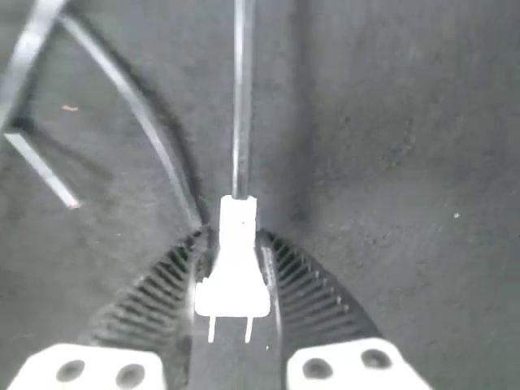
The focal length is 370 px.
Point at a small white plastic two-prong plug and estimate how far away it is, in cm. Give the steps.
Pixel: (233, 292)
Edges: (232, 198), (232, 317)
Span in the image = 317 - 198 = 119 px
Real span ≈ 3.6 cm
Depth = focal length × real span / span in the image = 370 × 3.6 / 119 = 11.2 cm
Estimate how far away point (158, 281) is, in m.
0.10
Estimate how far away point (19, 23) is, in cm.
12.5
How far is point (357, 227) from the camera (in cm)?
14.7
